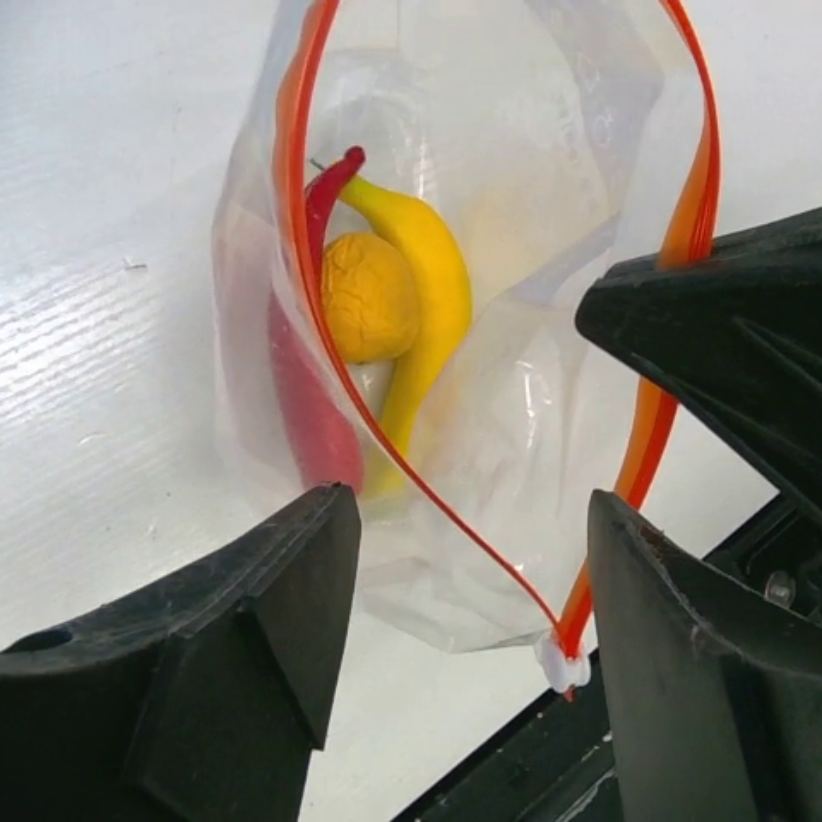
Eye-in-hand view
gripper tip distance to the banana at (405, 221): 23.5 cm.
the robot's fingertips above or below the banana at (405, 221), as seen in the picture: Below.
